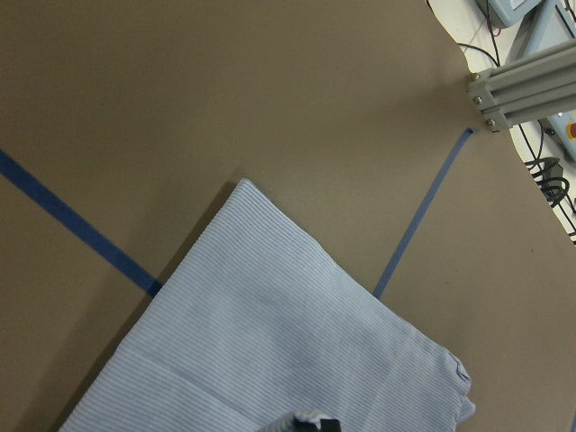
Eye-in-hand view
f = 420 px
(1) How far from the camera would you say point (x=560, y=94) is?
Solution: 16.2 in
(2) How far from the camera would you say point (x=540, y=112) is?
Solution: 17.3 in
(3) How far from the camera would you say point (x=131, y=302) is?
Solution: 10.5 in
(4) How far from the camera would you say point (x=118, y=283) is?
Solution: 10.3 in
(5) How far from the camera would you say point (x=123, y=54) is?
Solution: 10.8 in
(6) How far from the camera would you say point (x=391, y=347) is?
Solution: 14.9 in
